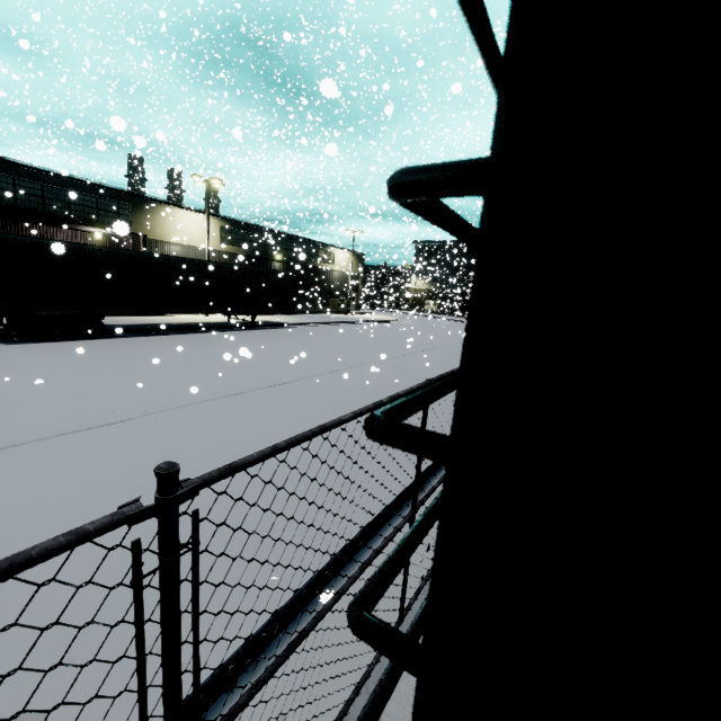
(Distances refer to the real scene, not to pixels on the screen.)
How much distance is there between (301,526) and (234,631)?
4.40 feet

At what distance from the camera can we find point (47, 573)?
313 centimetres

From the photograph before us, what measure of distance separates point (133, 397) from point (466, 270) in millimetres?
77808

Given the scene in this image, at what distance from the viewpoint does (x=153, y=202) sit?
25.2 meters

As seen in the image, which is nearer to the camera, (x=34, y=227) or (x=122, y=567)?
(x=122, y=567)

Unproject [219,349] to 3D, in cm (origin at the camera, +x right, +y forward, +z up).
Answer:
(-607, 1547, 46)

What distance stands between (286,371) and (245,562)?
939 cm

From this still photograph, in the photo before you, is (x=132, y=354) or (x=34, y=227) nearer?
(x=132, y=354)

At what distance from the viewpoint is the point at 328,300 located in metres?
43.9

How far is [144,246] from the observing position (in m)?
23.4

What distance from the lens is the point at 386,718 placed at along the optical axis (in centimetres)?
239

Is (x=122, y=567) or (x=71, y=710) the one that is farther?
(x=122, y=567)

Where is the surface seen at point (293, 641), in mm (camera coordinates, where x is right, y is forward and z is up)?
(-311, 1675, -1306)

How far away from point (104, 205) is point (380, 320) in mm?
24527

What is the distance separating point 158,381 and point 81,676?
8.76 m

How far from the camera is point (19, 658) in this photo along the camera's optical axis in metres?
2.46

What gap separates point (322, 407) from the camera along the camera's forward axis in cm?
821

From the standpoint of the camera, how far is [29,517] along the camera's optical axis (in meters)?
3.80

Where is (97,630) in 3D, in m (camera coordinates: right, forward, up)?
(-1.96, 2.68, -2.01)

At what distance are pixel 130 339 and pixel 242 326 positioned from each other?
7520 millimetres

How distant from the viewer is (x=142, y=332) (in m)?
17.7

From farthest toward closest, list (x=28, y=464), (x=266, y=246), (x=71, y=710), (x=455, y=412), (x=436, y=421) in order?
(x=266, y=246) → (x=436, y=421) → (x=28, y=464) → (x=71, y=710) → (x=455, y=412)

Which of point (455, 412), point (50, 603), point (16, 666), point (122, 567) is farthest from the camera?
point (122, 567)
